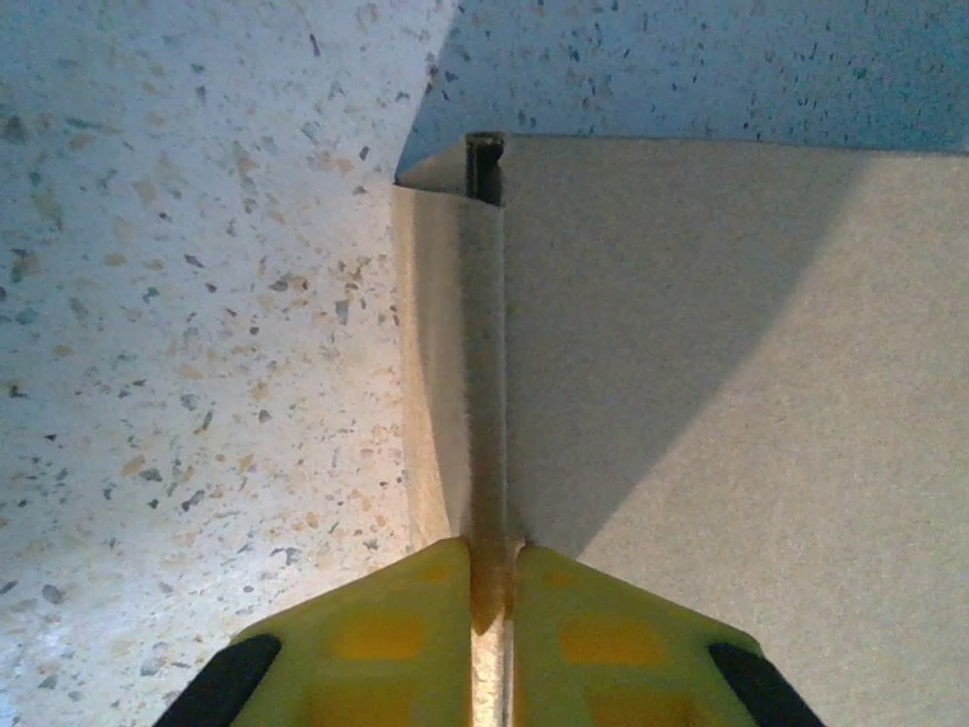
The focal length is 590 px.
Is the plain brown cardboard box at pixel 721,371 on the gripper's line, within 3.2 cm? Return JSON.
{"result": false}
